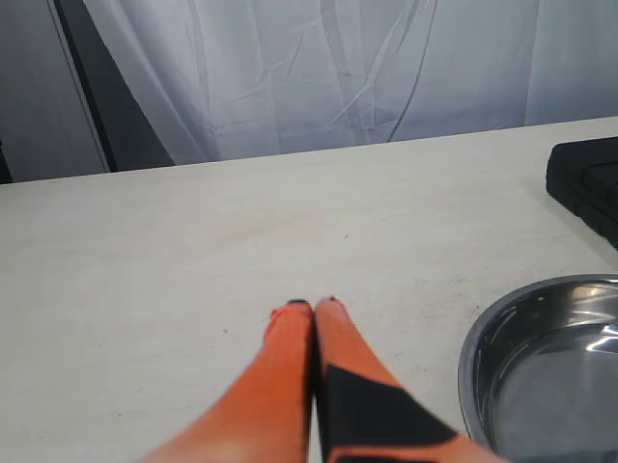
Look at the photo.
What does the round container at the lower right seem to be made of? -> Shiny metal, probably steel
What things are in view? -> Table, bowl, black object, pale sheeting, small red thing, orange gripper fingers
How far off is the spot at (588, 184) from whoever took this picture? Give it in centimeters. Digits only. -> 48.7
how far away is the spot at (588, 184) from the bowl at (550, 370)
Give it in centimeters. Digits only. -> 23.1
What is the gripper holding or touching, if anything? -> A small red thing is visible at the gripper's tips, but it isn't clear whether the gripper is holding it.
